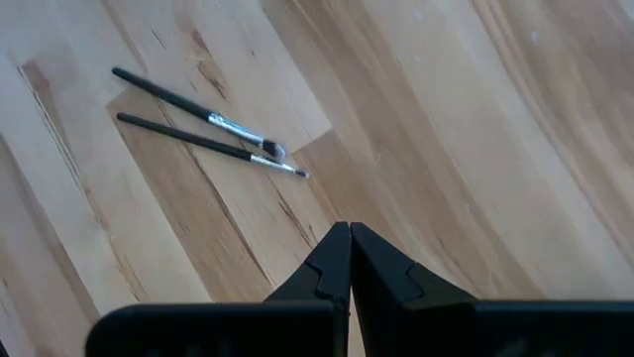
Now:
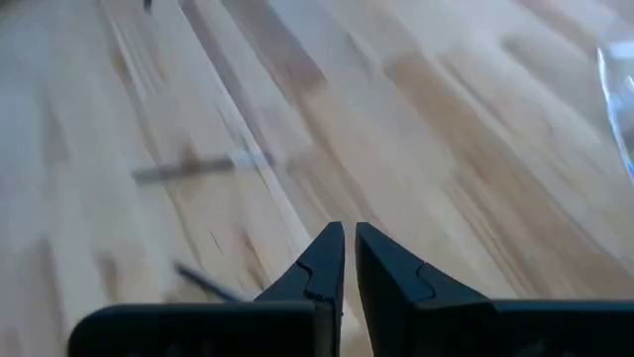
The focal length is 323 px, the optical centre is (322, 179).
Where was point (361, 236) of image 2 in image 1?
on the gripper
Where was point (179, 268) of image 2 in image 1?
[120, 72]
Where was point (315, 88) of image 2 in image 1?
out of view
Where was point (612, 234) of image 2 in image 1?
out of view
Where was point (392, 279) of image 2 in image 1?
on the gripper
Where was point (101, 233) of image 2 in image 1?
[14, 34]
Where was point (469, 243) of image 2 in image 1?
[467, 26]
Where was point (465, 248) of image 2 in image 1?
[461, 32]
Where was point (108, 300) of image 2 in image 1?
[46, 113]
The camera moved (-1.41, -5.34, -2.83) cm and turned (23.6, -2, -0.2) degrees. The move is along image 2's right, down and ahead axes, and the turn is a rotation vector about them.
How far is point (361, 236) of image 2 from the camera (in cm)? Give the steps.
Match in image 1: it moves with the camera, so can't triangulate
Depth ≈ 9.6 cm
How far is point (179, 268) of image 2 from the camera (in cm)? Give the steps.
Match in image 1: (120, 72)
Lens distortion: small
Without the rotation = (120, 72) rotated by (-23.6, 2, 0.2) degrees = (144, 209)
Disparity in y = 209 − 268 = -59 px
Pixels from centre = 209 − 179 = 30 px
Depth = (focal length × move down − pixels from centre × move ahead) ÷ disparity = (323 × (-5.34) − 30 × (-2.83)) ÷ (-59) = (-1724.82 − (-84.9)) ÷ (-59) = -1639.92 ÷ (-59) = 27.8 cm
